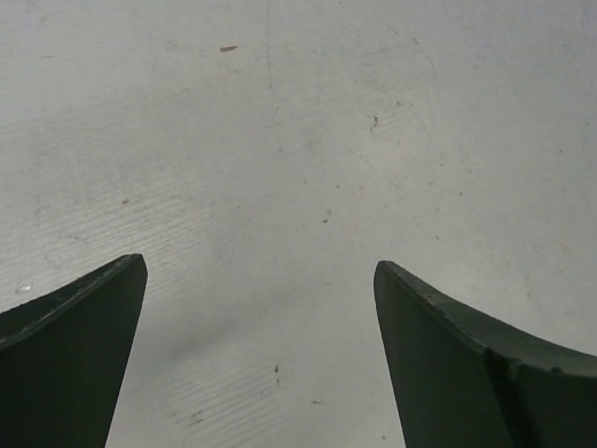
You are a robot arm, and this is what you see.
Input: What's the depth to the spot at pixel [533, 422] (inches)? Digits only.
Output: 2.4
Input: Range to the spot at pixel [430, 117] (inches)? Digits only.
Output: 13.2
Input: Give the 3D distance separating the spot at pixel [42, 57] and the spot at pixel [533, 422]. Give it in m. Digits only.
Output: 0.296
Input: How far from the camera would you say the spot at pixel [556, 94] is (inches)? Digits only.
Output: 15.0
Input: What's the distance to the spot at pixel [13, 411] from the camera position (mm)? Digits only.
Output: 74
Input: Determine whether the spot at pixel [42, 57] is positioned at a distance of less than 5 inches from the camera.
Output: no
